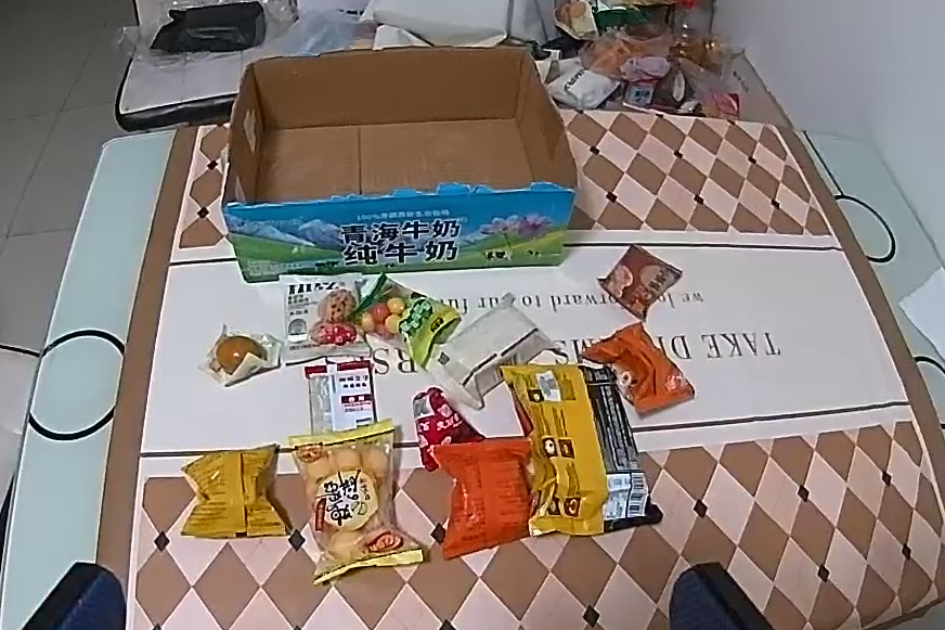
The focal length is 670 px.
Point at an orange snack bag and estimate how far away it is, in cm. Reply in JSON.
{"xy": [489, 499], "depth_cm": 51.8}
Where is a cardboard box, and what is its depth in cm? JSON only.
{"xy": [404, 156], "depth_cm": 68.3}
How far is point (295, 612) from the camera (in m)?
0.493
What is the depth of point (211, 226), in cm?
64.7
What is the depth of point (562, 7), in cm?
116.0
